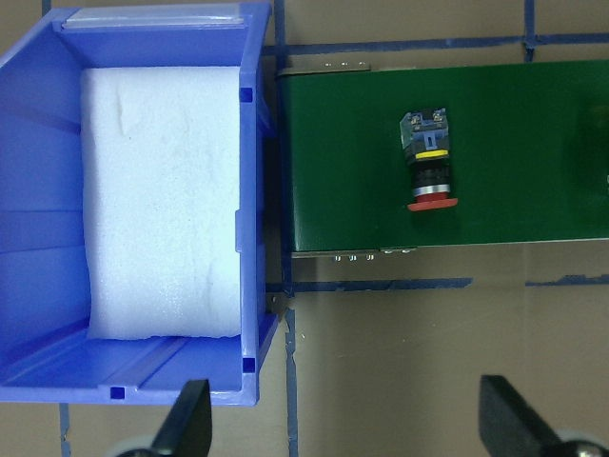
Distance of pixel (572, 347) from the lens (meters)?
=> roughly 0.436 m
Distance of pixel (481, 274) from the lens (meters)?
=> roughly 0.434 m
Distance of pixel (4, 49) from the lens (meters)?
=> roughly 0.442 m
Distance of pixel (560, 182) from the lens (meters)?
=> roughly 0.357 m
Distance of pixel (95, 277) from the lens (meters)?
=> roughly 0.421 m
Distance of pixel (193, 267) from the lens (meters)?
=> roughly 0.419 m
